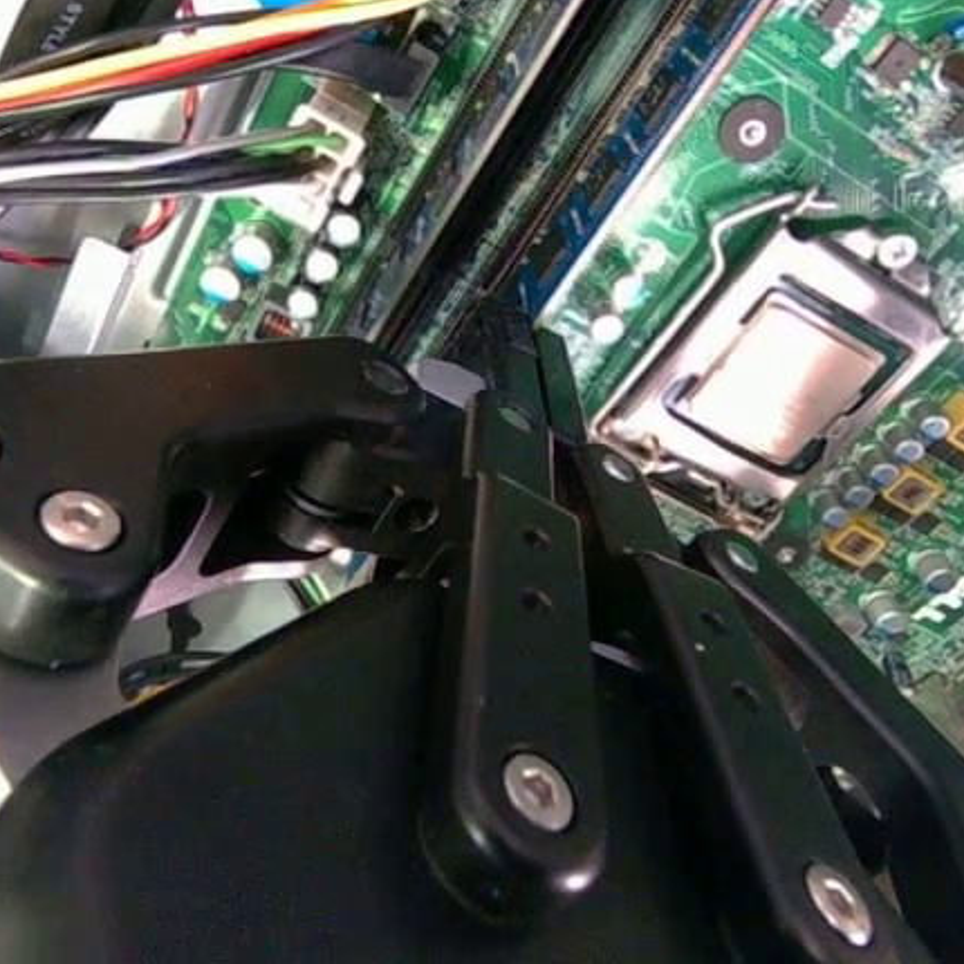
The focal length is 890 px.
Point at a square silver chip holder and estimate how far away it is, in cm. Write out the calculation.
Pixel: (803, 368)
Edge pixels: (695, 476), (872, 227)
Size in the image = sqrt((872 - 695)^2 + (476 - 227)^2) = 305 px
Actual size ≈ 6.4 cm
Distance = focal length * actual size / size in the image = 890 * 6.4 / 305 = 18.7 cm
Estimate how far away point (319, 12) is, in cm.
11.4
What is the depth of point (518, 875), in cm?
6.0
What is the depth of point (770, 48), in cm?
15.5
